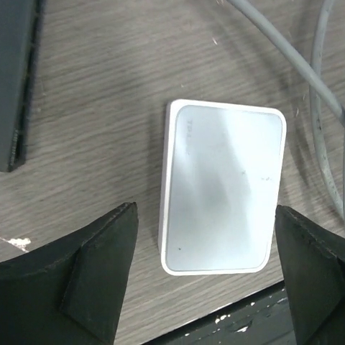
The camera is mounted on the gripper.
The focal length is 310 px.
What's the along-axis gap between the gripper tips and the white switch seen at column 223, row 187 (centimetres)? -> 2.8 cm
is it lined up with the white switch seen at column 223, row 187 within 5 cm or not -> yes
